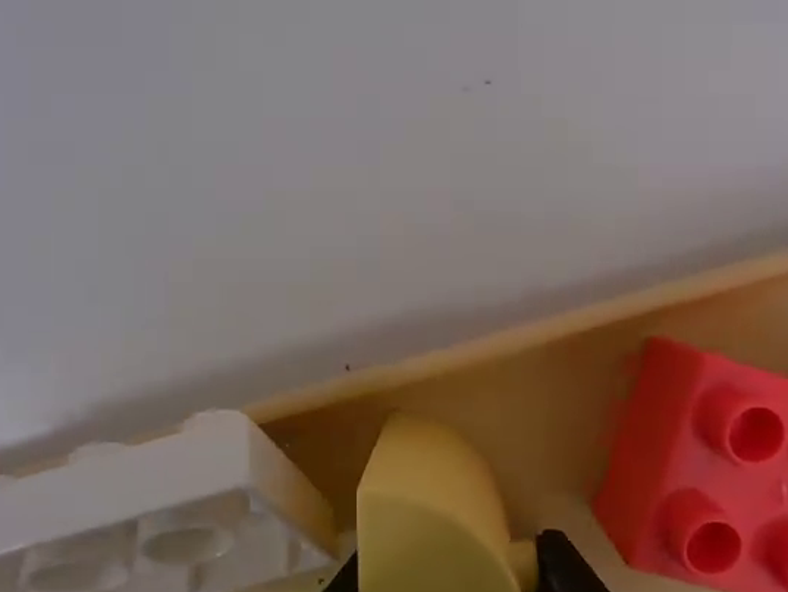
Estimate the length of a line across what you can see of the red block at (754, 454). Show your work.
True span: about 3.2 cm
Edges: (712, 588), (779, 375)
Apparent span = sqrt((779 - 712)^2 + (588 - 375)^2) = 223 px
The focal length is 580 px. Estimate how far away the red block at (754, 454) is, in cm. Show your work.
Depth = focal length * true span / apparent span = 580 * 3.2 / 223 = 8.3 cm
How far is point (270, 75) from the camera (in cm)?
8.6
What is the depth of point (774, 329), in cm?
9.7
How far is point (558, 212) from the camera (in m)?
0.09
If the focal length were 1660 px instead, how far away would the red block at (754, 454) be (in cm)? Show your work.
Depth = focal length * true span / apparent span = 1660 * 3.2 / 223 = 23.8 cm
